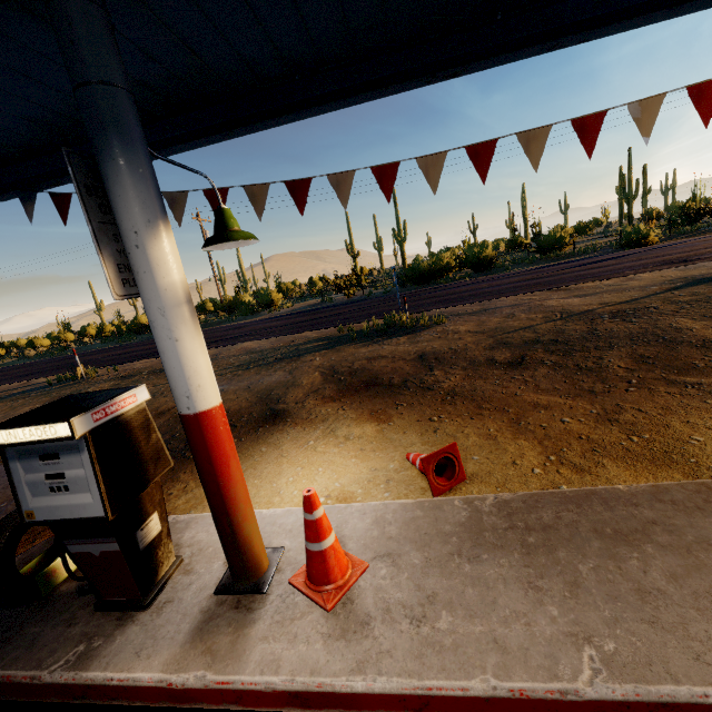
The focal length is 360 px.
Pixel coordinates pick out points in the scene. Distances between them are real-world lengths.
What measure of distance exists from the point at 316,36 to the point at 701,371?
607cm

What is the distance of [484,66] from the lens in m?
3.63

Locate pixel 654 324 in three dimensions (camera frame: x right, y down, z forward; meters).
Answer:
(5.57, -0.59, 6.64)

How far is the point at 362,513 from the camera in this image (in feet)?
10.3

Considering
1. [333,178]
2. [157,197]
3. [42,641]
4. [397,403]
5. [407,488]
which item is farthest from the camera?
[397,403]

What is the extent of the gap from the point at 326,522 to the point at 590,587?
165 centimetres

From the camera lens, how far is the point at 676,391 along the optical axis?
4461mm

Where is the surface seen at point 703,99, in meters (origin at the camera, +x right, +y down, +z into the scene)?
(3.24, -2.39, 3.32)

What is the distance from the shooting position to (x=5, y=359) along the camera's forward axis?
112 feet

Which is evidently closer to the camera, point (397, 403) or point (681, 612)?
point (681, 612)

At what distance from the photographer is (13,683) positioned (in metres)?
2.27

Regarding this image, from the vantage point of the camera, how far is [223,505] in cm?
244

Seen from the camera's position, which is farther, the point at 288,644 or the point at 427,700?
the point at 288,644

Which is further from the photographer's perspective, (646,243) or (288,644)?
(646,243)

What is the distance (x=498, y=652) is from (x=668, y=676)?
2.42 ft

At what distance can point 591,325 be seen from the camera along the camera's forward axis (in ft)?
24.0

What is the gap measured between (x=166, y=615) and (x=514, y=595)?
2341 millimetres

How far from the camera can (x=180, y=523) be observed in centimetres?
349

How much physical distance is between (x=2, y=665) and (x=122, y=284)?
8.71ft

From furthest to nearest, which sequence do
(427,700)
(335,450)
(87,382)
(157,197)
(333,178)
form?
(87,382)
(335,450)
(333,178)
(157,197)
(427,700)

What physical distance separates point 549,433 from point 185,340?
12.8 ft

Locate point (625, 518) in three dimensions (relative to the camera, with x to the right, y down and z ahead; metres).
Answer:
(1.95, 1.18, 2.57)

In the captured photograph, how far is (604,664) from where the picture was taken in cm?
175
